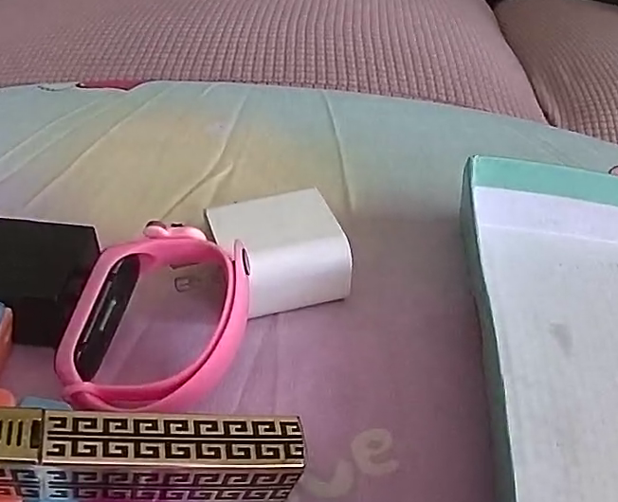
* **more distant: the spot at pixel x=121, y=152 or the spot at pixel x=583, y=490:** the spot at pixel x=121, y=152
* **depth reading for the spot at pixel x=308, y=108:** 31.7 cm
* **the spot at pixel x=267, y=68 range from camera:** 40.4 cm
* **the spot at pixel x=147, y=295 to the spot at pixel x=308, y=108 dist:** 16.1 cm
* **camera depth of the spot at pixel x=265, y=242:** 18.9 cm
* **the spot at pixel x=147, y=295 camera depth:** 20.1 cm
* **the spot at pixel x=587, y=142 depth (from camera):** 31.5 cm
